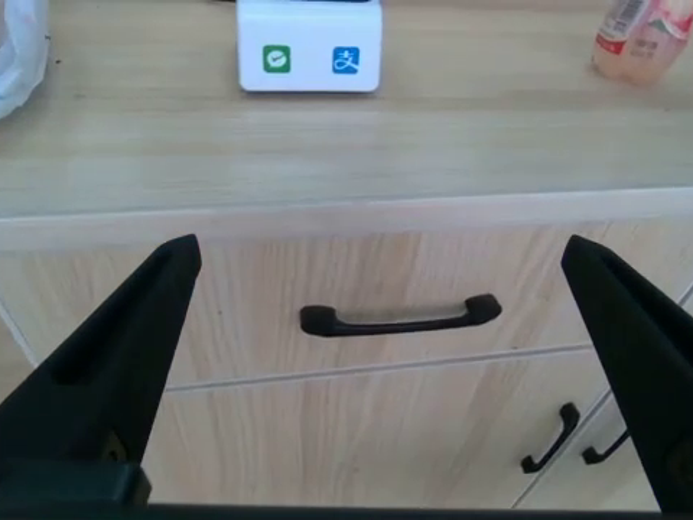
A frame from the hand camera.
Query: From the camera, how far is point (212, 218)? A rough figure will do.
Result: 22 cm
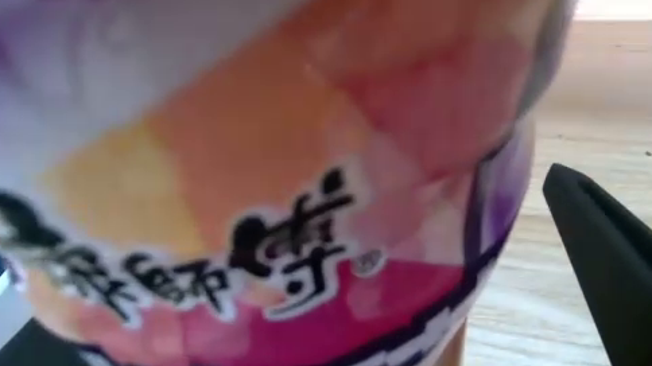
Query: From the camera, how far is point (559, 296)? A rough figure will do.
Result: 16 cm
